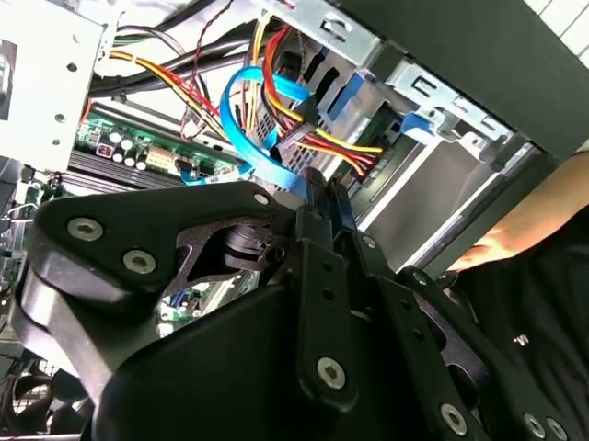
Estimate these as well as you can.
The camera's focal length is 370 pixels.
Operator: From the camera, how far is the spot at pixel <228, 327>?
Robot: 73 mm
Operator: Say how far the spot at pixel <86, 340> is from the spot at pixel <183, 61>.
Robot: 202 mm
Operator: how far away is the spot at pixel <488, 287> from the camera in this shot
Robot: 696 mm
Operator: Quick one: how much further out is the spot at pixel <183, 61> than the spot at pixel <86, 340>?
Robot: 160 mm
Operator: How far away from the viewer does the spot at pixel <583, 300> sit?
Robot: 491 mm
